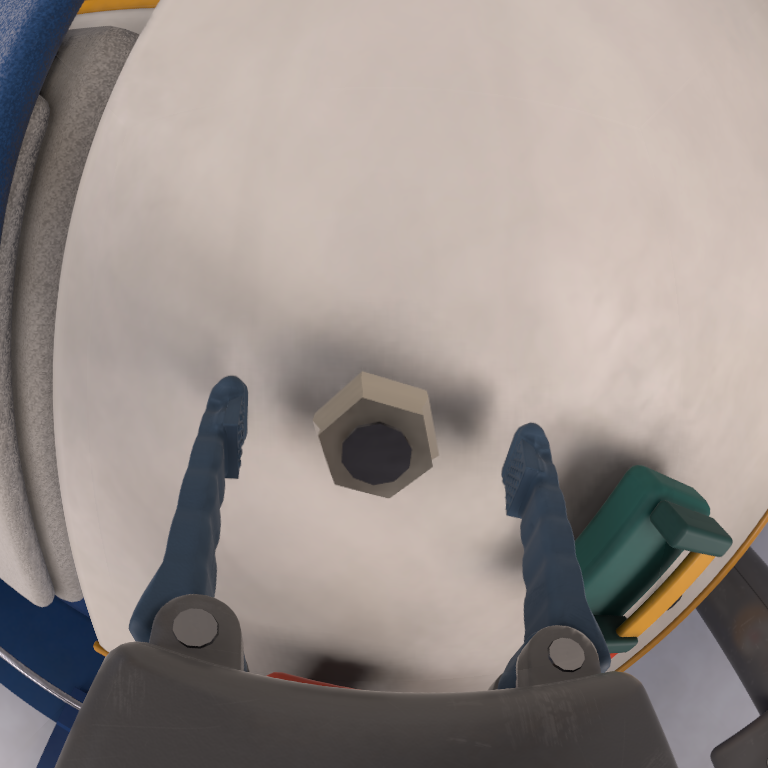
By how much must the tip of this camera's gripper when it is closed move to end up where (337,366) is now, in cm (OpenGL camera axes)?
(-2.2, 3.0, -1.5)

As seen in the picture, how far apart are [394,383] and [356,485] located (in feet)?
0.15

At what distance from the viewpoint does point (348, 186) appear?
0.523 feet

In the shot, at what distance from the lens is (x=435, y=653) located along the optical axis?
11.32 inches

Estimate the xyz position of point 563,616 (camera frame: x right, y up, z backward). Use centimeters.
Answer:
(4.4, -5.7, -7.4)

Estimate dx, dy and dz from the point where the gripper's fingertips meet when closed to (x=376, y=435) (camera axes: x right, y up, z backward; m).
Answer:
(-0.001, 0.002, 0.034)

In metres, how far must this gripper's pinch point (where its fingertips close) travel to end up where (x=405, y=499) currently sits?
0.07

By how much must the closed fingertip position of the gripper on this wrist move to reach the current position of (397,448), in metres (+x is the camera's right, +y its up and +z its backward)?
(0.006, -0.003, 0.032)

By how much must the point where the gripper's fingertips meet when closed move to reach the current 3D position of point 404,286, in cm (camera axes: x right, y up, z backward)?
(1.1, 6.8, -0.1)

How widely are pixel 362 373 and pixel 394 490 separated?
5.0cm

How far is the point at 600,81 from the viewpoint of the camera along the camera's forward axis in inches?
5.24

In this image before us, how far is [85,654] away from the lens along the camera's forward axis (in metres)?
1.46

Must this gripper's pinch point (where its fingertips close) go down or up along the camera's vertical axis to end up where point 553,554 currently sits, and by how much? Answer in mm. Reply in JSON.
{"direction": "down", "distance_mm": 29}

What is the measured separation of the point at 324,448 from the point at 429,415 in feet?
0.14

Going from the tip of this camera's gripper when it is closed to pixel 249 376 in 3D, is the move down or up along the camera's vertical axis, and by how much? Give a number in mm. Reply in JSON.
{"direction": "up", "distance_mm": 26}

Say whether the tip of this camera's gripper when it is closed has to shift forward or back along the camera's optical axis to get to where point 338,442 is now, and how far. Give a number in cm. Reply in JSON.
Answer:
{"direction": "back", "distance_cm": 3.0}

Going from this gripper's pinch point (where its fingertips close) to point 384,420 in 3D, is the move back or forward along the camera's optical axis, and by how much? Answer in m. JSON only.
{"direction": "back", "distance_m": 0.033}

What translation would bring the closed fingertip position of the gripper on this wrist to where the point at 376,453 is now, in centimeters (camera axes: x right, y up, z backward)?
(-0.2, -0.5, 3.2)

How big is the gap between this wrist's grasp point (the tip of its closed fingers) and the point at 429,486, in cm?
6.3

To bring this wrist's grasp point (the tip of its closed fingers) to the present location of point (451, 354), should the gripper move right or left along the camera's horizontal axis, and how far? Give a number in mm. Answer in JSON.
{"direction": "right", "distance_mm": 35}
